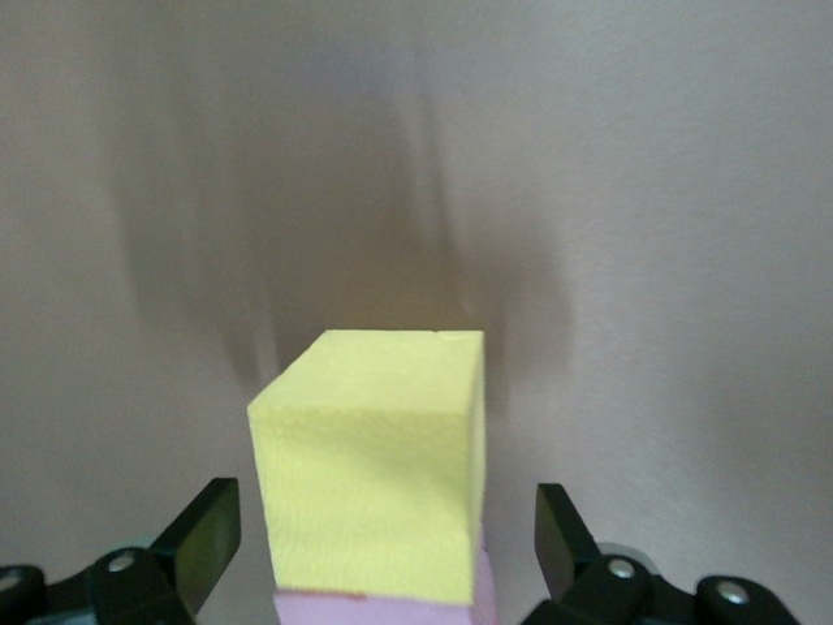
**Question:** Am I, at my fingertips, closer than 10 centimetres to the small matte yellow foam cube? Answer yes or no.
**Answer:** yes

